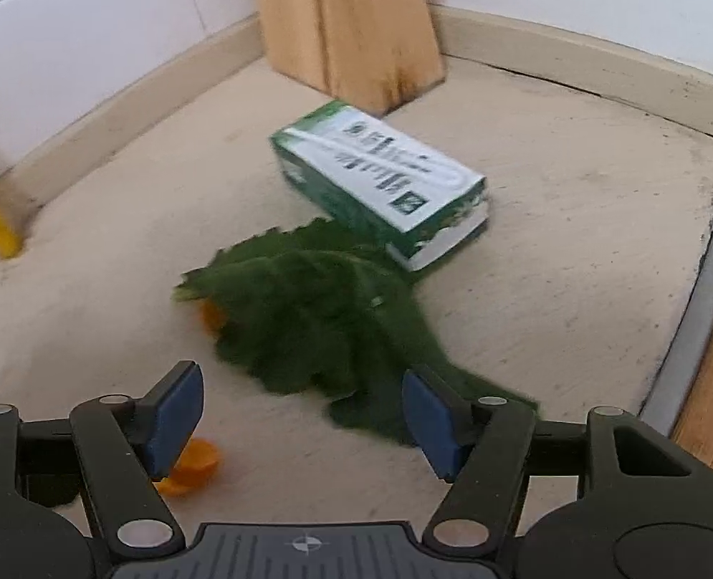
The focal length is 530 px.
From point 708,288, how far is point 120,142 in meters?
0.451

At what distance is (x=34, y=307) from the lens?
1.031ft

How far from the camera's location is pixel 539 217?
29.3 centimetres

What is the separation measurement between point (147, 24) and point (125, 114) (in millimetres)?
85

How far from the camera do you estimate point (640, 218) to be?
0.276 m

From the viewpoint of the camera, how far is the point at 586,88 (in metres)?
0.362

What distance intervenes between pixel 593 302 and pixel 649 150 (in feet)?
0.456

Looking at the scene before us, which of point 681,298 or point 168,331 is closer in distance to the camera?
point 681,298

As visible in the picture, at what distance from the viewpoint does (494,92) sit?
15.16 inches

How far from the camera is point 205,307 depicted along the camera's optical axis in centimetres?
26.0

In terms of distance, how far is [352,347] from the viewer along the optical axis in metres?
0.243

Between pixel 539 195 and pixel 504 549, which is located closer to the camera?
pixel 504 549

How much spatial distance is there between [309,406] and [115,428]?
0.538ft

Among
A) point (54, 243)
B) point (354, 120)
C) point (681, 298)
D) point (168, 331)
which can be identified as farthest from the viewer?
point (54, 243)

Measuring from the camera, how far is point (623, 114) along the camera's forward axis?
34.1 centimetres

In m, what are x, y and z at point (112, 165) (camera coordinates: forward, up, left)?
(0.413, 0.104, 0.206)

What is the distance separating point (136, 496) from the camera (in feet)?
0.205

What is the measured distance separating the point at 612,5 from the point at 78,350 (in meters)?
0.424

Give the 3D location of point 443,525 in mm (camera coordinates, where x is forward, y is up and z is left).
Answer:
(60, -29, -11)

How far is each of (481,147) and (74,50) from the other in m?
0.332

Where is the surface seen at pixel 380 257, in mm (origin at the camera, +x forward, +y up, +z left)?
(270, 16, -12)

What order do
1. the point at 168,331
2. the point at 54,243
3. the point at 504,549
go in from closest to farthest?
the point at 504,549
the point at 168,331
the point at 54,243

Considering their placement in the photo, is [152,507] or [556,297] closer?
[152,507]
